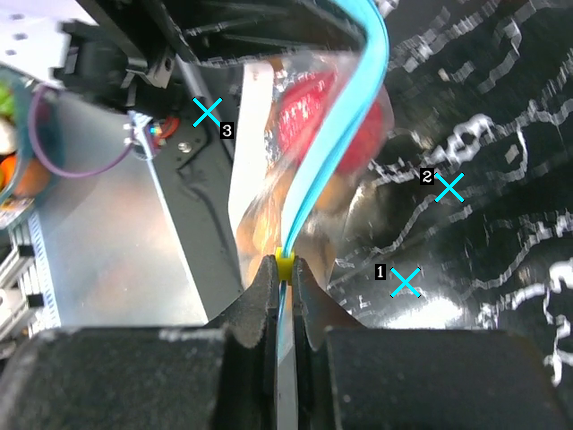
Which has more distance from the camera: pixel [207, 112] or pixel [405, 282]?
pixel [207, 112]
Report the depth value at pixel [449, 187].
around 29.8 centimeters
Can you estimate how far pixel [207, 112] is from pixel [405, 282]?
around 32.3 centimeters
